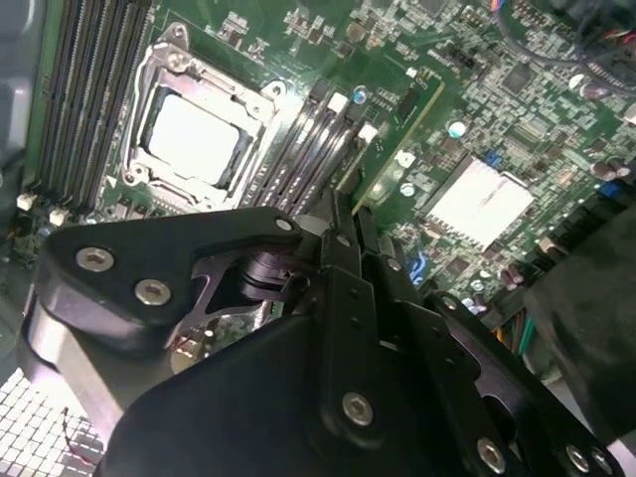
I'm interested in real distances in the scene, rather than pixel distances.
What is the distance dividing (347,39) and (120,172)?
156 mm

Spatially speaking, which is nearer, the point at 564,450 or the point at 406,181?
the point at 564,450

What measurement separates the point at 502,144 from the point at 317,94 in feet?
0.350

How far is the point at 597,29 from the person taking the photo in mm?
181

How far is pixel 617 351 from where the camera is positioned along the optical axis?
0.571 ft

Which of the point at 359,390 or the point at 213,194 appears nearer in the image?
the point at 359,390

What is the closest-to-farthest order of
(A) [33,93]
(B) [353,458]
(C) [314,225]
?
(B) [353,458] < (C) [314,225] < (A) [33,93]

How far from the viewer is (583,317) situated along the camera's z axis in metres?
0.195

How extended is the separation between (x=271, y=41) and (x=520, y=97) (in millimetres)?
130

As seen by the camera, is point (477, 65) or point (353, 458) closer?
point (353, 458)

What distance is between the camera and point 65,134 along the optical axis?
227mm

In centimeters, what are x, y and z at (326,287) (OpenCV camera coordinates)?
(0.2, 1.2, 9.4)

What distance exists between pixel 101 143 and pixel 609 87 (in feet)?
0.897

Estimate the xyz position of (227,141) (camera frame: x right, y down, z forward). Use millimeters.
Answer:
(-50, -52, 219)

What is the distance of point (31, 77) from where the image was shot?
0.212 meters

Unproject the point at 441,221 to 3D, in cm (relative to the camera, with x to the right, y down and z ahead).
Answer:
(7.4, -0.9, 23.4)

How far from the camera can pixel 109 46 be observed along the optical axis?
0.657 ft

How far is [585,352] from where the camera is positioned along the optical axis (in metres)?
0.187

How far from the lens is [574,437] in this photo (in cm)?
8.7

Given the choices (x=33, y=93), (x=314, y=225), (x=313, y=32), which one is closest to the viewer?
(x=314, y=225)

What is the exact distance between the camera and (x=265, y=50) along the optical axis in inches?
7.81

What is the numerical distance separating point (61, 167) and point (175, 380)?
22.9 cm

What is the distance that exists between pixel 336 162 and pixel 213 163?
0.071 metres
